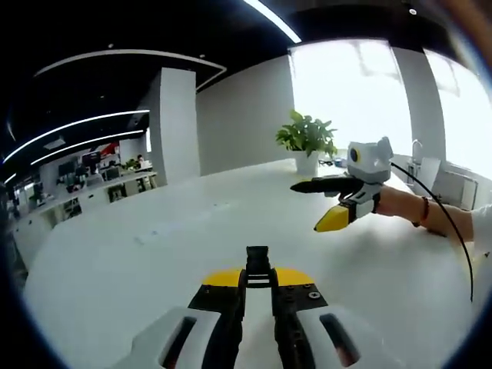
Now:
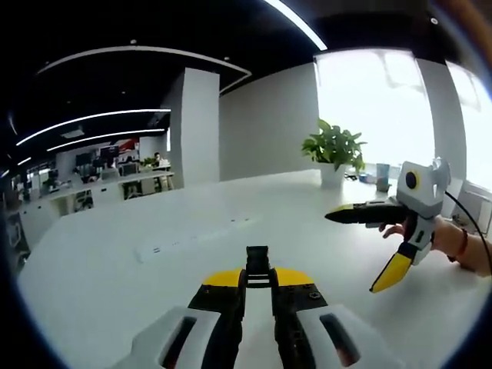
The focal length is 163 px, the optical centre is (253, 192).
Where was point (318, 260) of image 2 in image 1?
[288, 229]
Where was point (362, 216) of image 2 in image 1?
[320, 186]
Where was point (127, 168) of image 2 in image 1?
[111, 173]
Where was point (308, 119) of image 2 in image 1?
[283, 111]
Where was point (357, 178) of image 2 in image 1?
[332, 163]
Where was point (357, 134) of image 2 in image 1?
[328, 122]
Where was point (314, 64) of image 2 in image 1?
[289, 56]
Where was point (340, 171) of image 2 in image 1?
[313, 158]
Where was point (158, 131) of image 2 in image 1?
[137, 133]
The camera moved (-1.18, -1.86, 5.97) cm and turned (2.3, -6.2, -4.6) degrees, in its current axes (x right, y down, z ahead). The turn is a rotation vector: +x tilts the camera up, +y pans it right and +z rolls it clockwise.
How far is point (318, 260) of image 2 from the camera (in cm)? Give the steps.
Same point in image 1: (288, 229)
Lens distortion: too large to triangulate
Depth by eye ≈ 22.6 cm
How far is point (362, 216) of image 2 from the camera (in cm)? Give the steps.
Same point in image 1: (320, 186)
Lens distortion: too large to triangulate
Depth by eye ≈ 20.0 cm
